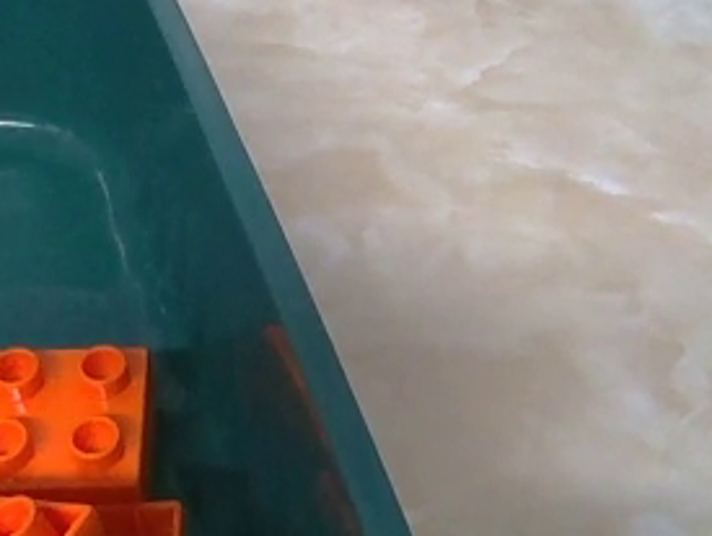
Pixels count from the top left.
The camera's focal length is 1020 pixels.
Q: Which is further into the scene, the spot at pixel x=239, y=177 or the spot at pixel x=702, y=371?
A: The spot at pixel x=702, y=371.
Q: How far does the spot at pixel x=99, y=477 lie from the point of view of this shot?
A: 6.8 inches.
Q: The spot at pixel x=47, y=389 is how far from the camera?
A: 7.4 inches.
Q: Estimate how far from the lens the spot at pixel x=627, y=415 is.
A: 8.6 inches.
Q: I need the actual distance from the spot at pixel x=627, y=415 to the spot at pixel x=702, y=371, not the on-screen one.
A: 0.9 inches.
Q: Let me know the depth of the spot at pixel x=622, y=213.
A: 10.3 inches.
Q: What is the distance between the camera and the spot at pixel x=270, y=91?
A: 11.4 inches.
